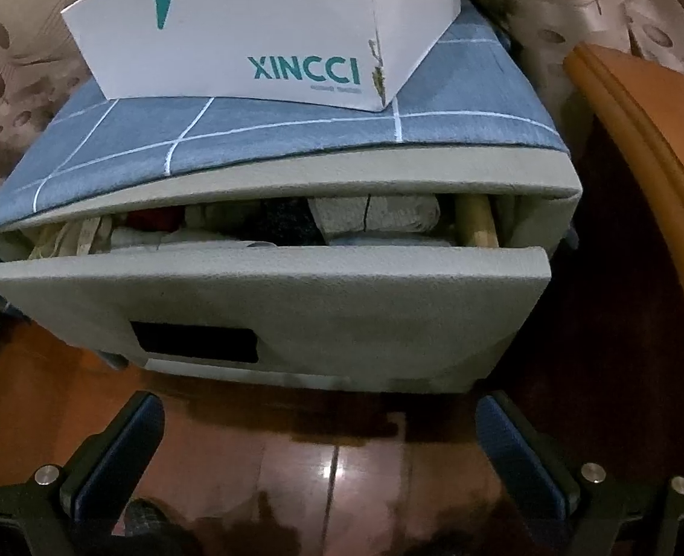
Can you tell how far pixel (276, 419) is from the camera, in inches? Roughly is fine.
22 inches
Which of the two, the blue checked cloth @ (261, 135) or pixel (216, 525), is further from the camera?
pixel (216, 525)
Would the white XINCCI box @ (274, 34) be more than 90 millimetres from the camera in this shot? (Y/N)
Y
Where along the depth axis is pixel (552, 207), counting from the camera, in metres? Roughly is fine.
0.17 metres
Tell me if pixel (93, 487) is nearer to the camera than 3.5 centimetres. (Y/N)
N
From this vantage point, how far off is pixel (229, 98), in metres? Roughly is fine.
0.23 metres
